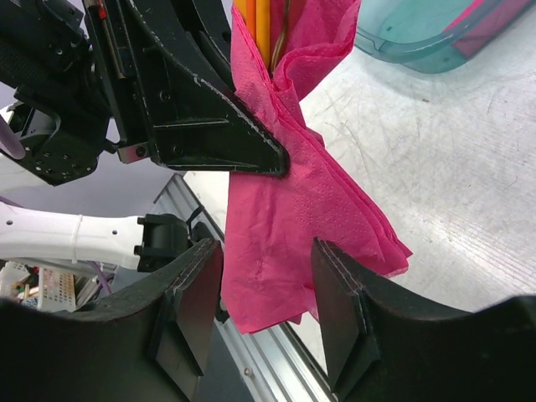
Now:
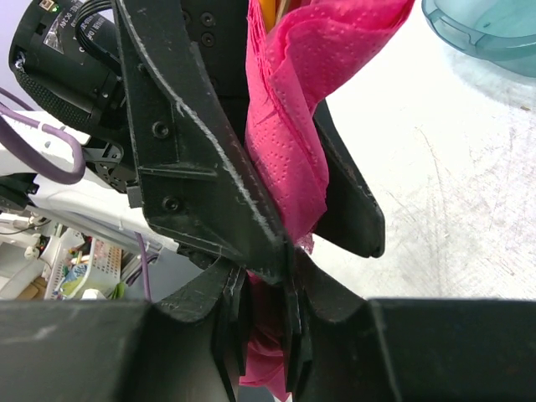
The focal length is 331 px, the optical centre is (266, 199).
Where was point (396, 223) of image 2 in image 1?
hidden
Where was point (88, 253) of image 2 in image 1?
[36, 285]
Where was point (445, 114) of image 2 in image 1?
[365, 109]
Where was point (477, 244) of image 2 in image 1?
[402, 220]
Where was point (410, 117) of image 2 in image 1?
[336, 115]
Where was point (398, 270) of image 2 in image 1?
hidden
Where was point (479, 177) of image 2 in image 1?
[397, 163]
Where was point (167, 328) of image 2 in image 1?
on the gripper
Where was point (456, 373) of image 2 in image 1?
on the gripper
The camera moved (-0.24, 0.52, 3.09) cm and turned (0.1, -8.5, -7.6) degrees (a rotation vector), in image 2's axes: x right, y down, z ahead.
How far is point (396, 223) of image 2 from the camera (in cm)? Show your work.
Match in image 1: hidden, so can't triangulate
Estimated depth ~ 40.9 cm
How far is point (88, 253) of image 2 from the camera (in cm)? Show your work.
Match in image 1: (36, 285)
Lens distortion: small
With the camera's turn undone = (36, 285) rotated by (-0.1, 8.5, 7.6) degrees = (94, 253)
Disparity in x = 94 - 88 = 6 px, too small to triangulate
Estimated depth ~ 87.1 cm
